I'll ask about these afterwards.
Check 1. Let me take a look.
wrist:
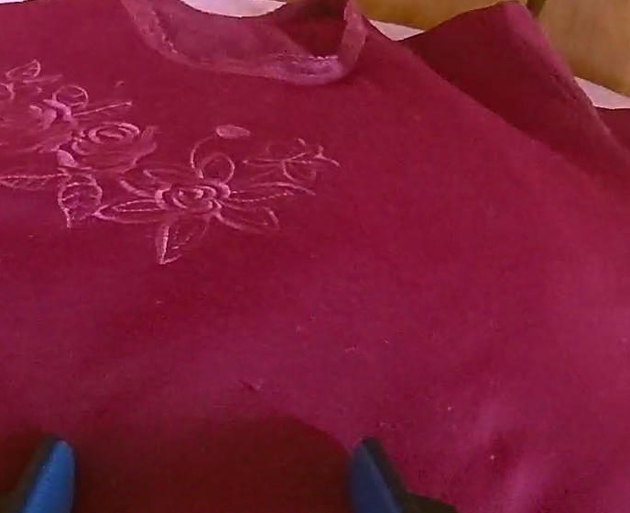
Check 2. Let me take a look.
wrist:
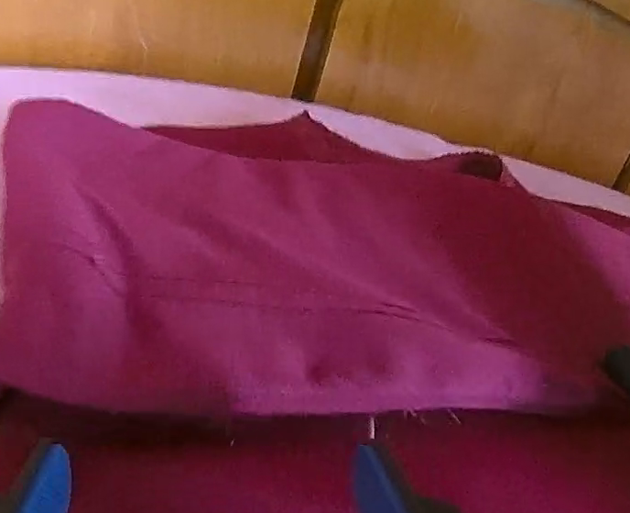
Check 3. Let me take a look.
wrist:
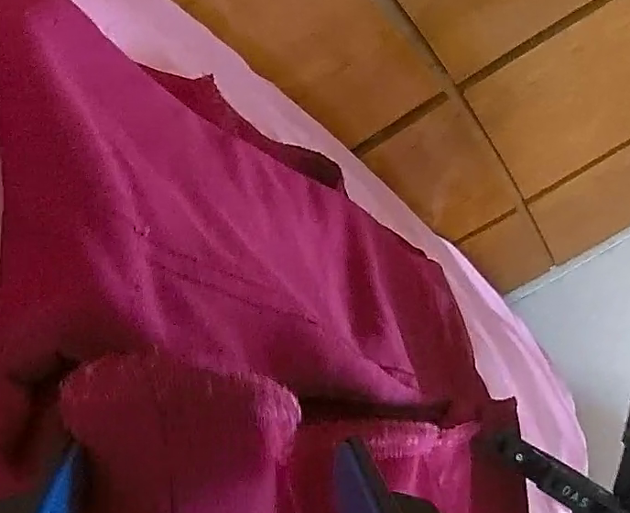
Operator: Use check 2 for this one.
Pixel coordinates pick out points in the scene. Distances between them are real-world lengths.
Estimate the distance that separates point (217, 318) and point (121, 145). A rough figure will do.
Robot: 11 cm
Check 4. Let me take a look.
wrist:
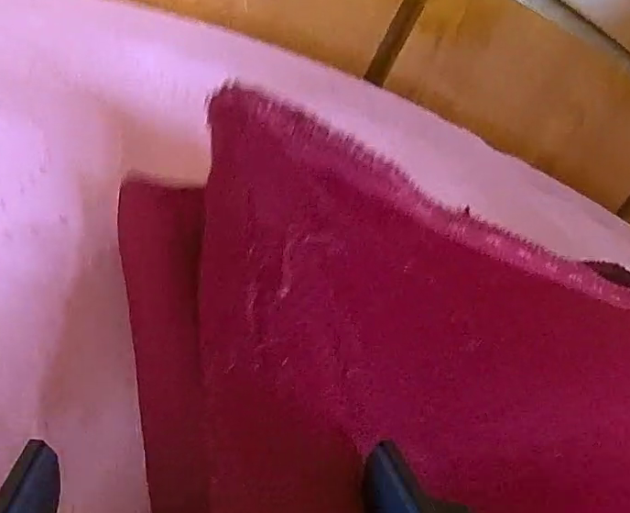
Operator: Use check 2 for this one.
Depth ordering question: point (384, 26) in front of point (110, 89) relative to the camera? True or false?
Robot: false
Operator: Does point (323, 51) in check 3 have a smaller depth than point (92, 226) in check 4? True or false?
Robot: false
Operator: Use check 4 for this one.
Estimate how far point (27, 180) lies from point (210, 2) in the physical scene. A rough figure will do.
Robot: 35 cm
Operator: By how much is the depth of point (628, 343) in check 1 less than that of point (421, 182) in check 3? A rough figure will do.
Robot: 71 cm
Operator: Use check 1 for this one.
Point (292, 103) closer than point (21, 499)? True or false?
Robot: false
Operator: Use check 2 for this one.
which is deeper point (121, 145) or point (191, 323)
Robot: point (121, 145)
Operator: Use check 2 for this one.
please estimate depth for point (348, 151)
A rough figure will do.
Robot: 34 cm
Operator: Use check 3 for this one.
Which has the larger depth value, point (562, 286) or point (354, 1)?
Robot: point (562, 286)
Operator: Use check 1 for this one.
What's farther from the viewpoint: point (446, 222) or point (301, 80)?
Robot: point (301, 80)
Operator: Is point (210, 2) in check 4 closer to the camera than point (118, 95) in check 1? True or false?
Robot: false
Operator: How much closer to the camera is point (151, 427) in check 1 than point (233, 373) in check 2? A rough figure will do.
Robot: 4 cm
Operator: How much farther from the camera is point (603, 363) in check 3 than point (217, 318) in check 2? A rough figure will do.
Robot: 103 cm
